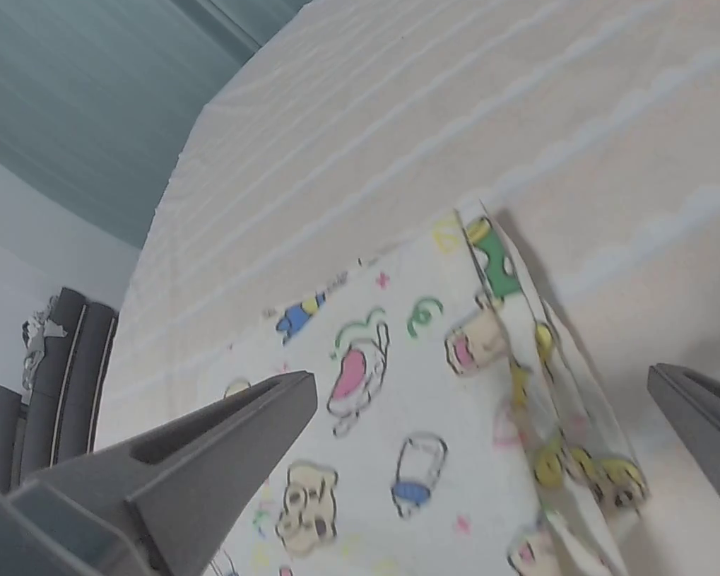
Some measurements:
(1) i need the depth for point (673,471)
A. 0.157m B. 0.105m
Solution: B. 0.105m
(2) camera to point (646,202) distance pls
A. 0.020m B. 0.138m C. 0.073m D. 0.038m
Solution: B. 0.138m
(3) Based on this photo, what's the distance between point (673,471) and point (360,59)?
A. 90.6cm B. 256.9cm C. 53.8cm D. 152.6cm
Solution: C. 53.8cm
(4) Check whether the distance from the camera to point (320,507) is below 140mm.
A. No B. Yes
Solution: A. No
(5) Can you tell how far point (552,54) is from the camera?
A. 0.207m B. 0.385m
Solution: A. 0.207m
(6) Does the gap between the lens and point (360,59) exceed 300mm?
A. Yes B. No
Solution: A. Yes
